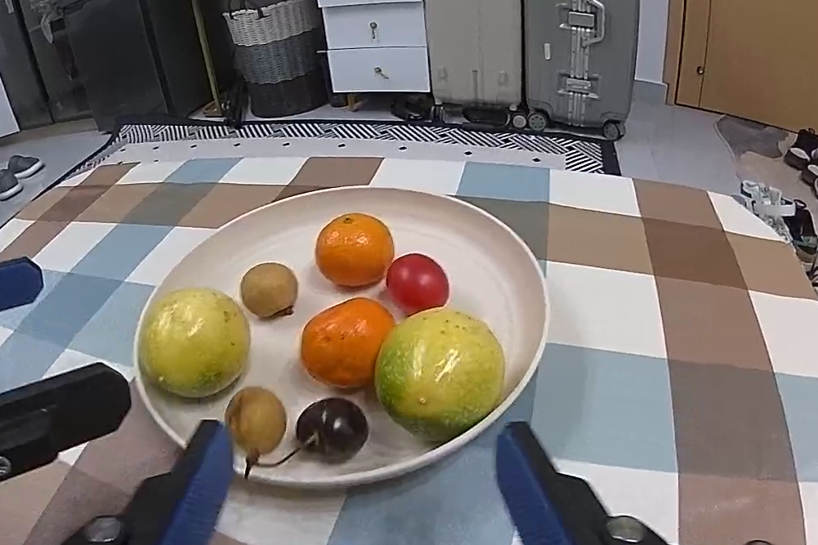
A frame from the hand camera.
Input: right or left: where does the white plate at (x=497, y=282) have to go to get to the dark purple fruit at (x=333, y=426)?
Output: Left.
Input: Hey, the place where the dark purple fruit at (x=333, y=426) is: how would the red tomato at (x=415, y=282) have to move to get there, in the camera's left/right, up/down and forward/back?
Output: Left 0.035 metres, down 0.055 metres, back 0.054 metres.
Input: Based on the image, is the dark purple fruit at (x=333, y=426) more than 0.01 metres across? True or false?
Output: True.
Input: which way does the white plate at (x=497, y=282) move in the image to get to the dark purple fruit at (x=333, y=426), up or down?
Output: Down.
